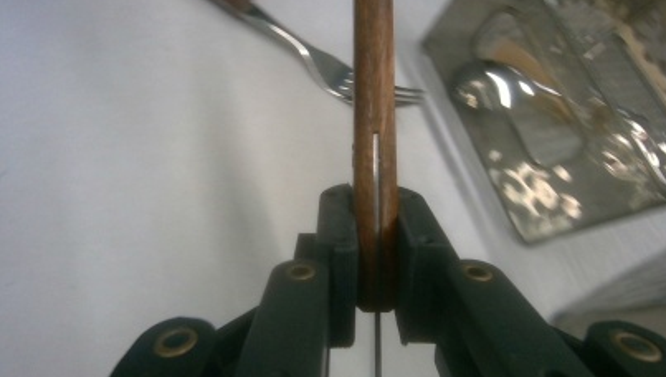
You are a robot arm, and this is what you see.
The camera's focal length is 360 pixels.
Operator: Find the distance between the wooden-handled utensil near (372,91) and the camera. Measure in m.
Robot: 0.089
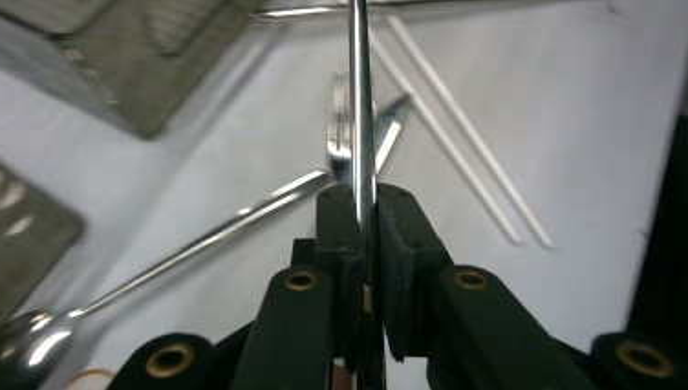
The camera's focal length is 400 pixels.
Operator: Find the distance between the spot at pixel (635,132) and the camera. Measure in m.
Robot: 0.211
